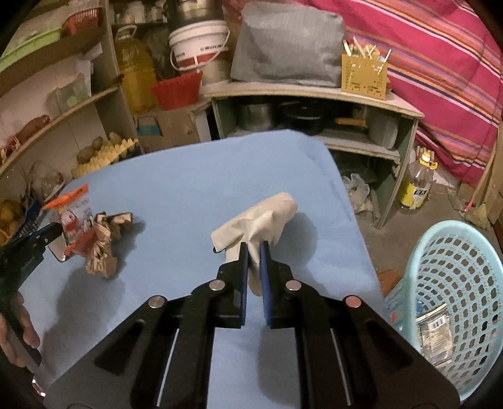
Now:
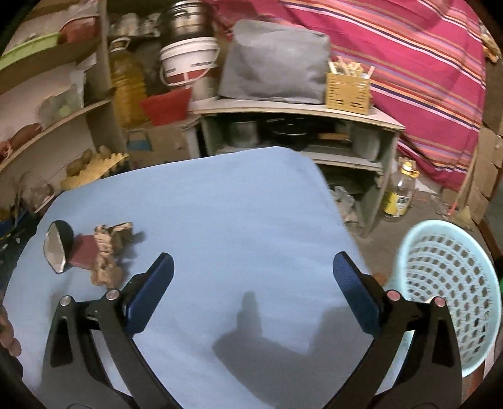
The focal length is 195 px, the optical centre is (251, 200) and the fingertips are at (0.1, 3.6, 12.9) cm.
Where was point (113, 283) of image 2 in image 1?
[106, 273]
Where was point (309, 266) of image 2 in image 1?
[316, 263]
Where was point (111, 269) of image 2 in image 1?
[106, 258]
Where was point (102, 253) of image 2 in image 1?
[98, 243]
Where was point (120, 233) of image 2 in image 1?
[119, 224]
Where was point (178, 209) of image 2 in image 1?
[178, 196]
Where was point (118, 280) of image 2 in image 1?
[112, 269]
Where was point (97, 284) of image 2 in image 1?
[93, 272]
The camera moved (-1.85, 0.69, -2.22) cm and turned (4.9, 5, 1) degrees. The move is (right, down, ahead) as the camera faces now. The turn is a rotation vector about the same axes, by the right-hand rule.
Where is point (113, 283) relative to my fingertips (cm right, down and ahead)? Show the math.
In image 1: (106, 273)
Lens distortion: too large to triangulate
Depth by eye ≈ 16.5 cm
Right of the camera ≈ -15.8 cm
Down from the camera ≈ 9.5 cm
Offset = (right, down, depth) - fingertips = (-15.8, 9.5, 16.5) - (0.1, 3.6, 12.9) = (-15.9, 5.9, 3.6) cm
Between the fingers? no
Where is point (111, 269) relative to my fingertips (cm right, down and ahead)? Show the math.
In image 1: (106, 258)
Lens distortion: too large to triangulate
Depth by eye ≈ 17.4 cm
Right of the camera ≈ -16.4 cm
Down from the camera ≈ 8.0 cm
Offset = (right, down, depth) - fingertips = (-16.4, 8.0, 17.4) - (0.1, 3.6, 12.9) = (-16.5, 4.4, 4.5) cm
Between the fingers? no
